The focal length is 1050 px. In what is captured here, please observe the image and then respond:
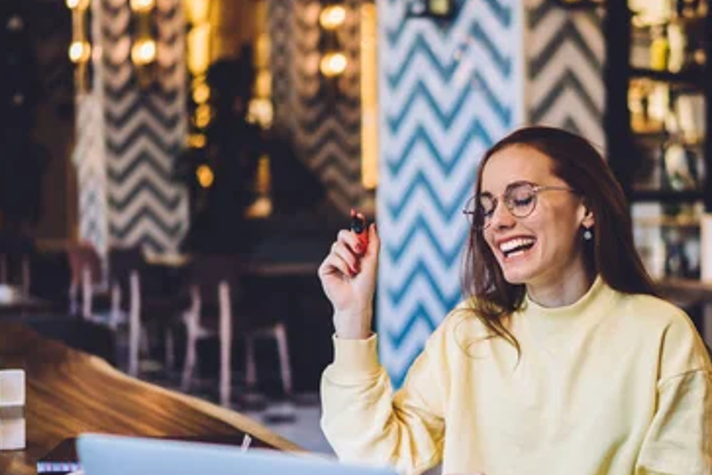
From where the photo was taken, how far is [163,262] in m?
8.25

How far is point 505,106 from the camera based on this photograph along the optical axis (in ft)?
16.3

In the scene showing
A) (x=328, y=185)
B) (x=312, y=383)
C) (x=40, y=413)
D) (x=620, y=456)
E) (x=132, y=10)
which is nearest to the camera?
(x=620, y=456)

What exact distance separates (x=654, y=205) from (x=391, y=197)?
1664 mm

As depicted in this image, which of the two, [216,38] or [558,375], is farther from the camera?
[216,38]

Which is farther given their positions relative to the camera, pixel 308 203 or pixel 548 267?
pixel 308 203

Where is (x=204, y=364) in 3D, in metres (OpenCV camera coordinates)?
(-1.17, 0.98, 8.20)

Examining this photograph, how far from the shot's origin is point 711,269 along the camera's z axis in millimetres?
4561

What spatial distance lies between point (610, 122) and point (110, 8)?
18.6 feet

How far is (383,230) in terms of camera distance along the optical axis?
5.62 m

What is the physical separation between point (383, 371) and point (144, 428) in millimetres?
605

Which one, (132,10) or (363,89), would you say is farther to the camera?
(363,89)

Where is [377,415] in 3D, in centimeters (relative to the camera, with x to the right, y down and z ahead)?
(4, 30, 178)

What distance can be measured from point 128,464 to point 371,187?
1137 centimetres

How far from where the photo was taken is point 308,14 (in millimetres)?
11061

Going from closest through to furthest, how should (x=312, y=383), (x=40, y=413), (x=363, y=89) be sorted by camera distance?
(x=40, y=413) < (x=312, y=383) < (x=363, y=89)

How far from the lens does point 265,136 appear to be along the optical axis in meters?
10.2

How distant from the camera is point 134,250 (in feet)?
24.9

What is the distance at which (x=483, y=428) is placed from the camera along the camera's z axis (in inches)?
69.7

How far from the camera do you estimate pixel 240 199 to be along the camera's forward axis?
32.4ft

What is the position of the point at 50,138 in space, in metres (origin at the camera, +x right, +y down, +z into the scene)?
(-3.86, -1.24, 13.67)

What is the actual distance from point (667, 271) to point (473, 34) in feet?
5.27

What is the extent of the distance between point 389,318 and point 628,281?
3828 mm
